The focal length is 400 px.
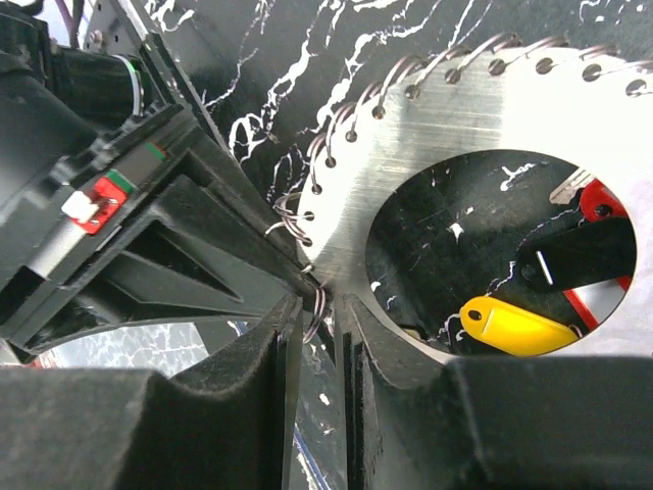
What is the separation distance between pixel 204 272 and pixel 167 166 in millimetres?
42

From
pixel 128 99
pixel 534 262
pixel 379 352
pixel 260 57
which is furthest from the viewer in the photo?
pixel 128 99

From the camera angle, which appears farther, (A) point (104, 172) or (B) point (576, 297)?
(B) point (576, 297)

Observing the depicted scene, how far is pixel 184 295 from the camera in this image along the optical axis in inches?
6.07

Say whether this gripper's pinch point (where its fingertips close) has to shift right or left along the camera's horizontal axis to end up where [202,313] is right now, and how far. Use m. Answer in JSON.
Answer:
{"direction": "left", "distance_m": 0.041}

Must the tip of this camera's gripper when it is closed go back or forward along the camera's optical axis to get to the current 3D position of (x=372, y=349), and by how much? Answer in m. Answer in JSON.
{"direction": "back", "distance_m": 0.060}

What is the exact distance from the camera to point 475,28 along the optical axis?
16.9 cm

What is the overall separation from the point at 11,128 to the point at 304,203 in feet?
0.30

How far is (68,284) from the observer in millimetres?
134

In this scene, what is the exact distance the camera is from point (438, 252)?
0.639 feet

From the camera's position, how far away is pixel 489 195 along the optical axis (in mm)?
176

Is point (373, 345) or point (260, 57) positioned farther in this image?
point (260, 57)

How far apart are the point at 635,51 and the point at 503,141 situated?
0.07m

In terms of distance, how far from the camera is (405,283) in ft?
0.68

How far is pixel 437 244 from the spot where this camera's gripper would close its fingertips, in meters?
0.08

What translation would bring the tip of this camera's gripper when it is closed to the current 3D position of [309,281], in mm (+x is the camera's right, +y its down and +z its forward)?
(1, -4, 5)

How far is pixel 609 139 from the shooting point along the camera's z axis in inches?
4.21

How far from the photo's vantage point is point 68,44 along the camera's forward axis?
1.306 ft

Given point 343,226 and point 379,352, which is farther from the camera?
point 343,226

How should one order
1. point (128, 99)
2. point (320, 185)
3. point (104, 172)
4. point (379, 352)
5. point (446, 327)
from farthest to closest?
point (128, 99), point (446, 327), point (320, 185), point (104, 172), point (379, 352)

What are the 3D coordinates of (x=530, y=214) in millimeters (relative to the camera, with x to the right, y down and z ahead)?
(85, -14, 167)

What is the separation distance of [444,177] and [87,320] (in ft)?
0.53

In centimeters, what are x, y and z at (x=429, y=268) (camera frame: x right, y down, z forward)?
(5.0, 1.0, 19.9)

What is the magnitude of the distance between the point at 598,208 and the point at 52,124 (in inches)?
7.61

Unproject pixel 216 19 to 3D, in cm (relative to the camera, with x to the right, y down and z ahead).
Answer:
(-7.4, -15.4, 26.7)

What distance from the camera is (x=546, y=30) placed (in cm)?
15.3
